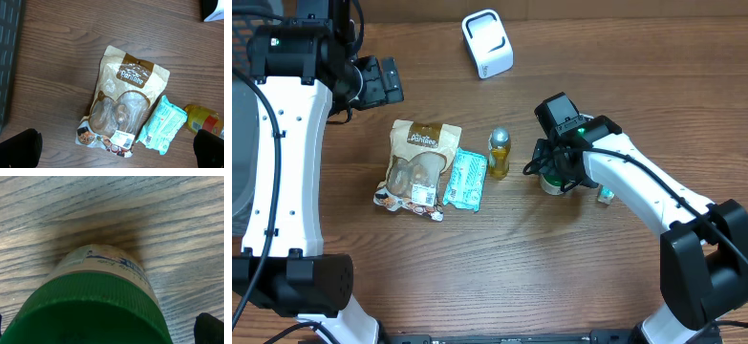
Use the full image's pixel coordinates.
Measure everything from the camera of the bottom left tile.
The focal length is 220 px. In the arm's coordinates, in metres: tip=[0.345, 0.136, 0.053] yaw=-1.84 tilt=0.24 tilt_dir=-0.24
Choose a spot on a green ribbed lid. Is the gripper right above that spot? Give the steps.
Green ribbed lid: pixel (91, 318)
Spot straight below the gripper: (102, 323)
Offset right in the picture ~ -0.004 m
Offset up in the picture ~ 0.017 m
Picture right, in the arm's axes = (cos(yaw), sin(yaw)) = (cos(-1.84), sin(-1.84)) = (-0.266, -0.964)
Picture up, in the arm's axes = (-sin(yaw), cos(yaw)) = (0.964, -0.266)
Move = offset right * picture right + offset up * picture up = -0.004 * (-0.266, -0.964) + 0.017 * (0.964, -0.266) = (0.017, -0.001) m
Goal = tip + move = (0.345, 0.136) + (0.017, -0.001) = (0.362, 0.135) m
Length of the move = sqrt(0.017**2 + (-0.001)**2) = 0.017 m
Lined up (within 0.02 m)? 0.017 < 0.02, so yes
